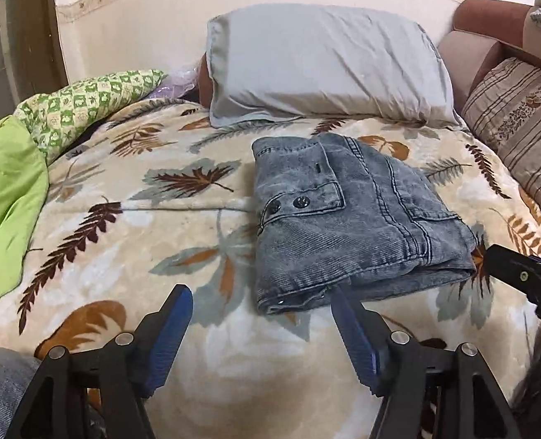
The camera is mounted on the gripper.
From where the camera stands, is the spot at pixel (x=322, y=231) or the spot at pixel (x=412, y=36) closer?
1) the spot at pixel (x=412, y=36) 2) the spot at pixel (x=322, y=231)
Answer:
2)
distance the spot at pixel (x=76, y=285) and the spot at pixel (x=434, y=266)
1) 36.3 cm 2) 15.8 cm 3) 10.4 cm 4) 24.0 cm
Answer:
1)
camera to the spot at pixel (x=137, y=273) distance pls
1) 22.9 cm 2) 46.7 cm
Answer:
1)
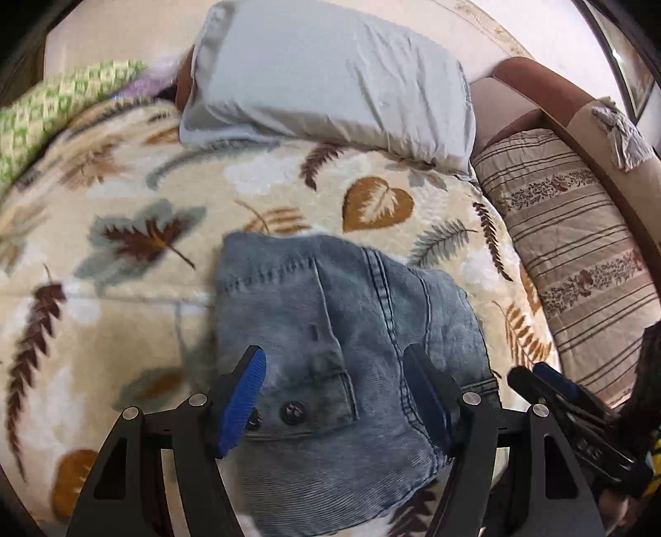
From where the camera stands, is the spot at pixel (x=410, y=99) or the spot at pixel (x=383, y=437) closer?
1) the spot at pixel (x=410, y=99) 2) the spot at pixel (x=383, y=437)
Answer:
2)
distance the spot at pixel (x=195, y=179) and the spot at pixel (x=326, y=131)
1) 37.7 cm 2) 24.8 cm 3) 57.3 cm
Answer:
2)
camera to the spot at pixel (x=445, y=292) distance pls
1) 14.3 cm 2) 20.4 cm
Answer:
2)
